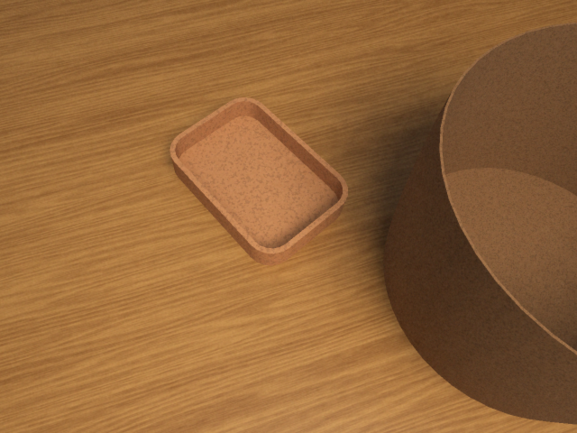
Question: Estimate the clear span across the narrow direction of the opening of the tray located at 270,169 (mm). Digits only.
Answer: 95

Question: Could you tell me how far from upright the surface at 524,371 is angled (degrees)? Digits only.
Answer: 2

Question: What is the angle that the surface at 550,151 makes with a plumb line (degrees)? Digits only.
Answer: 6

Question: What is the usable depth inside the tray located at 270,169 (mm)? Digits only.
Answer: 22

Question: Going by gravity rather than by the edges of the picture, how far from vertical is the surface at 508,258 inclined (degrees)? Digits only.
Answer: 90

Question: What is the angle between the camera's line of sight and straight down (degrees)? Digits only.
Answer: 27

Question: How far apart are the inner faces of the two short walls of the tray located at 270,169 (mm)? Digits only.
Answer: 141

